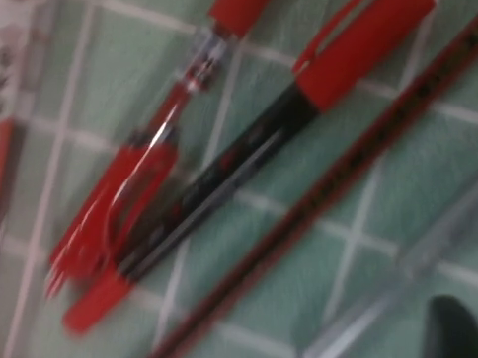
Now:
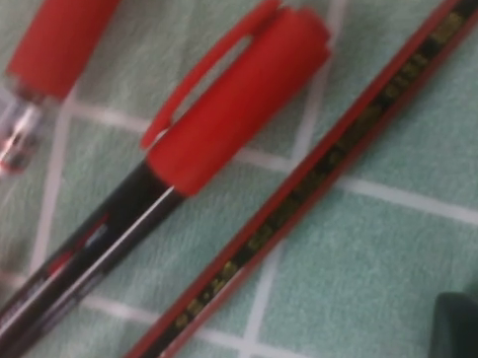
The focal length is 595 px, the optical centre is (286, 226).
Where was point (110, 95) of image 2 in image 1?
[268, 41]
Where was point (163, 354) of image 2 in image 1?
[292, 233]
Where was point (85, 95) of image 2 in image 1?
[254, 38]
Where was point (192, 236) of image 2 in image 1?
[319, 146]
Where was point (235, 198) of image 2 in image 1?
[353, 118]
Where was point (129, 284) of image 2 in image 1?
[270, 182]
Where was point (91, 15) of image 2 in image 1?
out of view
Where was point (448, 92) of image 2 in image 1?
out of view
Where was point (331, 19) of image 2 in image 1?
out of view
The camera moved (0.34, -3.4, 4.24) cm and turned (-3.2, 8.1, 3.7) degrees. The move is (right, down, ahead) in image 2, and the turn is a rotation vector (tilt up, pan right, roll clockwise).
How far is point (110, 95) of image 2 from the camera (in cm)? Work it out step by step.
Same point in image 1: (268, 41)
Lens distortion: small
Corrected for the turn = (268, 41) rotated by (3.2, -8.1, -3.7) degrees = (168, 5)
Shift in y = 5 - 95 = -90 px
Pixels from centre = 5 - 226 = -221 px
Depth = (focal length * move down - pixels from centre * move ahead) / shift = (595 * (-3.4) - (-221) * 4.24) / (-90) = (-2023 - (-937.04)) / (-90) = -1085.96 / (-90) = 12.1 cm
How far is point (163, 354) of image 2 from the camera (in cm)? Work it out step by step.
Same point in image 1: (292, 233)
Lens distortion: small
Corrected for the turn = (292, 233) rotated by (3.2, -8.1, -3.7) degrees = (207, 202)
Shift in y = 202 - 354 = -152 px
Pixels from centre = 202 - 226 = -24 px
Depth = (focal length * move down - pixels from centre * move ahead) / shift = (595 * (-3.4) - (-24) * 4.24) / (-152) = (-2023 - (-101.76)) / (-152) = -1921.24 / (-152) = 12.6 cm
